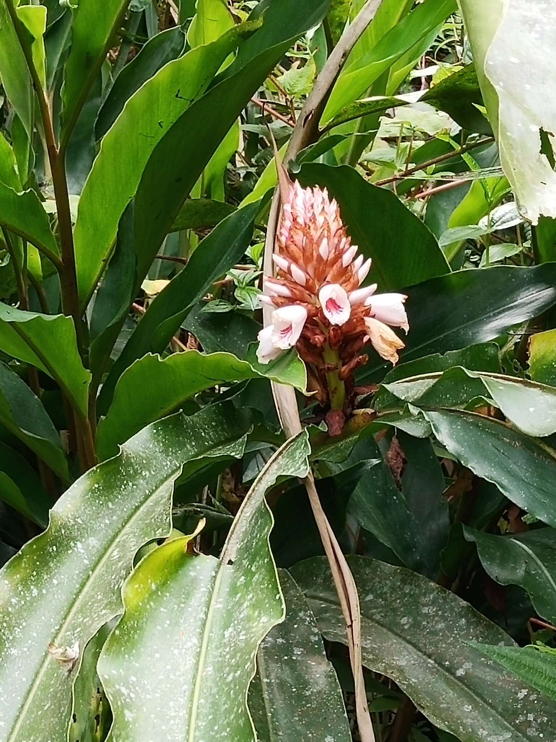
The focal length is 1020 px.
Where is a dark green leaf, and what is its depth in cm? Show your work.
Pixel: (184, 293)
Edges: (99, 409), (257, 203)
Apparent size = sqrt((257 - 99)**2 + (409 - 203)**2) = 260 px
Real size ~ 22.4 cm
Depth = focal length * real size / apparent size = 1020 * 22.4 / 260 = 87.9 cm
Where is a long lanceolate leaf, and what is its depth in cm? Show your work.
Pixel: (137, 151)
Edges: (79, 294), (233, 29)
Apparent size = sqrt((233 - 79)**2 + (294 - 29)**2) = 306 px
Real size ~ 25.4 cm
Depth = focal length * real size / apparent size = 1020 * 25.4 / 306 = 84.7 cm
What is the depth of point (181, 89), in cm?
83.6
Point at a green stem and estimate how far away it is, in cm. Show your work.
Pixel: (333, 378)
Edges: (327, 343), (338, 409)
Apparent size = sqrt((338 - 327)**2 + (409 - 343)**2) = 67 px
Real size ~ 5.0 cm
Depth = focal length * real size / apparent size = 1020 * 5.0 / 67 = 76.1 cm
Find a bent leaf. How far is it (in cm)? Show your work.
Pixel: (181, 387)
Edges: (101, 420), (295, 351)
Apparent size = sqrt((295 - 101)**2 + (420 - 351)**2) = 206 px
Real size ~ 15.2 cm
Depth = focal length * real size / apparent size = 1020 * 15.2 / 206 = 75.3 cm
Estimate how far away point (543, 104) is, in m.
0.526
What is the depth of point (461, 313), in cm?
84.3
